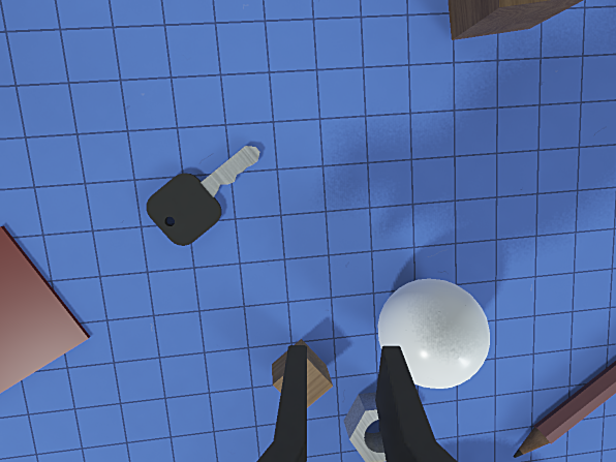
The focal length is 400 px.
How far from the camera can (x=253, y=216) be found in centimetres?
16.9

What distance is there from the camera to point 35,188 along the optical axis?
0.158m

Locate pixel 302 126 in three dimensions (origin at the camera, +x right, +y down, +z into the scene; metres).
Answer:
(-0.002, -0.043, 0.165)

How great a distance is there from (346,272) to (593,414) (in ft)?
0.489

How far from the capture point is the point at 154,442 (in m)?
0.179

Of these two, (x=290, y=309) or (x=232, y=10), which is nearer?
(x=232, y=10)

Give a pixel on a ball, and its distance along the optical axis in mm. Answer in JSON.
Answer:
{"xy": [436, 332], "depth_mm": 142}

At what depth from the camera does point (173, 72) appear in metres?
0.157

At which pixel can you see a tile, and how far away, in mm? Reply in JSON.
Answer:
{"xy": [13, 317], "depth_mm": 162}

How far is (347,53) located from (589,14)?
10.5cm

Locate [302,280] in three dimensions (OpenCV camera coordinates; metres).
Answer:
(-0.003, 0.022, 0.175)

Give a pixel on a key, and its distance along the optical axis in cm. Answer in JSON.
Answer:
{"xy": [195, 199], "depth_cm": 16.1}

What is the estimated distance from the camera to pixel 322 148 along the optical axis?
6.60 inches

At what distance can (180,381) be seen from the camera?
0.176m

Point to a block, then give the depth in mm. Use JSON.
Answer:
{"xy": [314, 374], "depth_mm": 163}

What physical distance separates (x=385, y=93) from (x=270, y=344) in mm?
119

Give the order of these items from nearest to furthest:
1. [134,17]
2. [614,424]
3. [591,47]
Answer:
[134,17]
[591,47]
[614,424]

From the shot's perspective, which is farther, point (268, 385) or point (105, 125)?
point (268, 385)

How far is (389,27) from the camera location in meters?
0.163

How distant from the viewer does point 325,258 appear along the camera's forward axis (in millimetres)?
175

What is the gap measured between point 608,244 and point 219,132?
0.184m

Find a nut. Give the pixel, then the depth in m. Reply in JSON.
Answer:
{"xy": [358, 426], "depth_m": 0.174}
